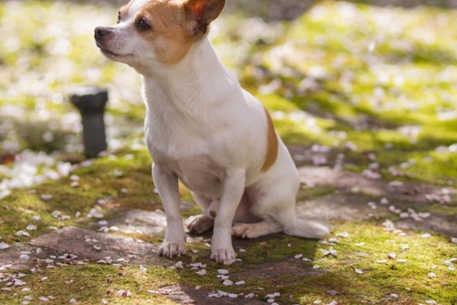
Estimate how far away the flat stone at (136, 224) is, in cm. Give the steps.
Edges: (107, 219), (165, 224)
Physical size ≈ 25.9 cm
Size in the image = √((165 - 107)² + (224 - 219)²) = 58 px
Focal length ≈ 1040 px
Depth = focal length · physical size / size in the image = 1040 · 25.9 / 58 = 464.4 cm
